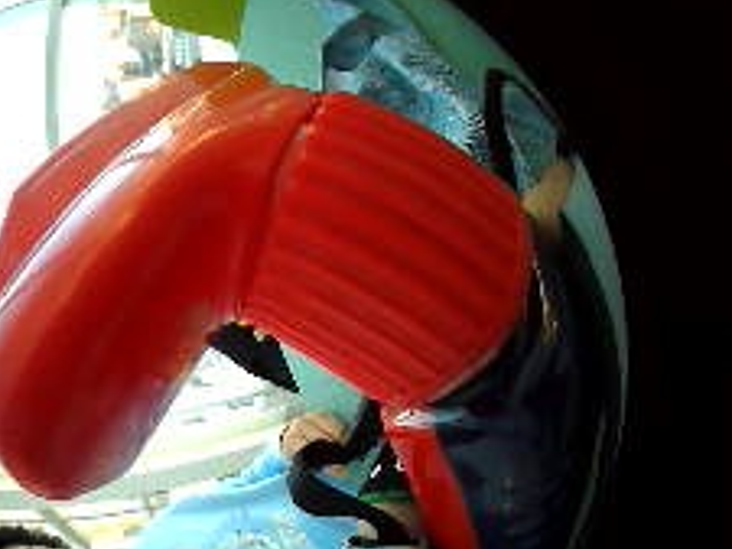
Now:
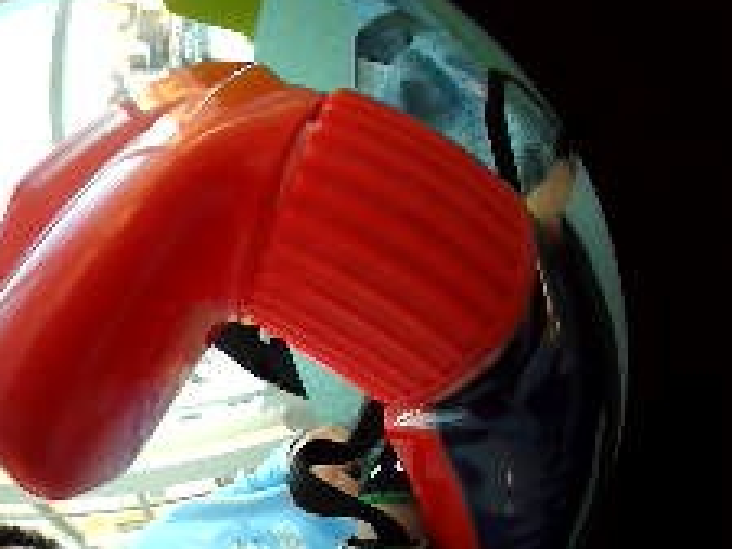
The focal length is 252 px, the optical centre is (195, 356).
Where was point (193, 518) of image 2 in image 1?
[193, 511]
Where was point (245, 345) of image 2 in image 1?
[242, 346]
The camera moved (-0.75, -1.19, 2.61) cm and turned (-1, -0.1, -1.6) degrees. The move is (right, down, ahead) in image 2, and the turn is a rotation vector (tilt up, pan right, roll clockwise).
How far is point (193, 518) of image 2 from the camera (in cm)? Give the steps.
Match in image 1: (193, 511)
Lens distortion: too large to triangulate
Estimated depth ≈ 45.2 cm
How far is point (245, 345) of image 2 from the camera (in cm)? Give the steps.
Match in image 1: (242, 346)
Lens distortion: small
With the camera's turn undone = (242, 346) rotated by (1, 0.1, 1.6) degrees = (243, 343)
Shift in x = 243 - 245 = -2 px, too small to triangulate
Estimated depth ≈ 74.5 cm
